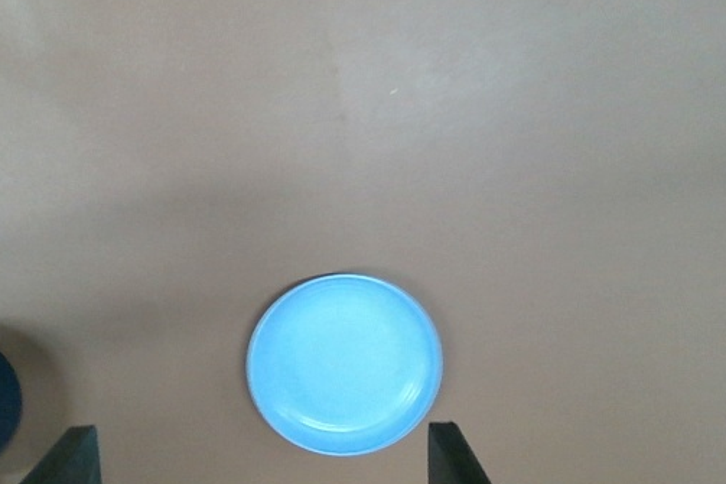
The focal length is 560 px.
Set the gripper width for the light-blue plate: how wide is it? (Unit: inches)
7.8 inches
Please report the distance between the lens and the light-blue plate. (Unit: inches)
23.0 inches
